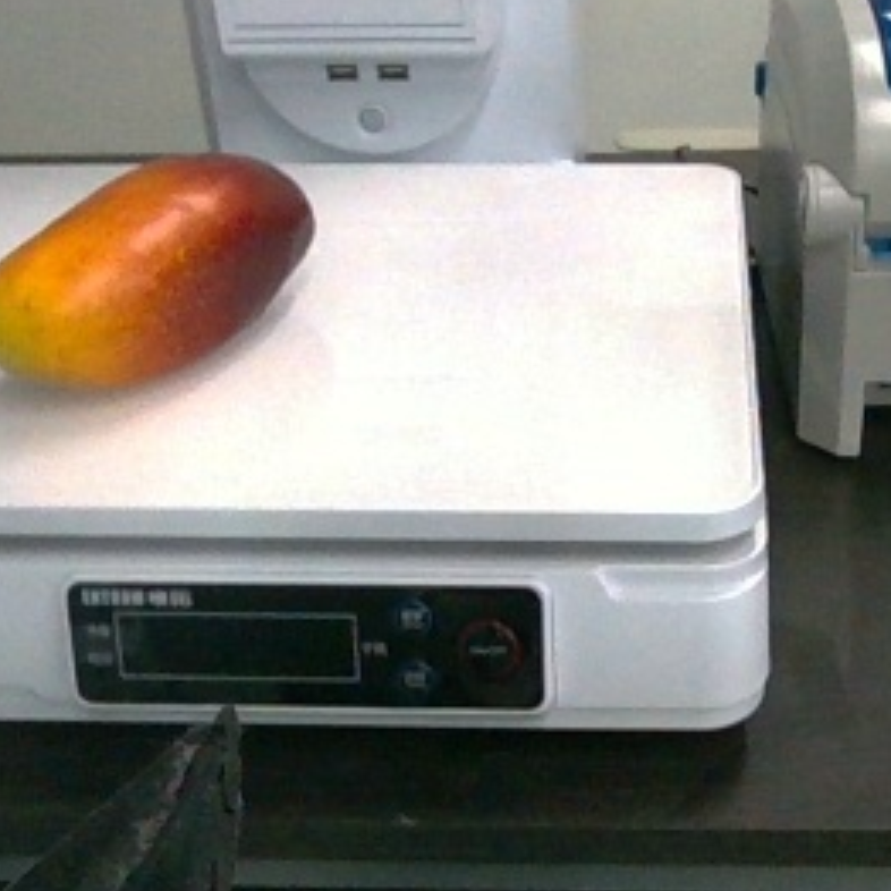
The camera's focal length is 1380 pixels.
Checking: how far is the scale from my camera right now? Approx. 45.1 cm.
What's the end-to-end length of the mango? Approx. 11.0 cm.
Please give distance of the mango from the scale. Approx. 12.1 cm.
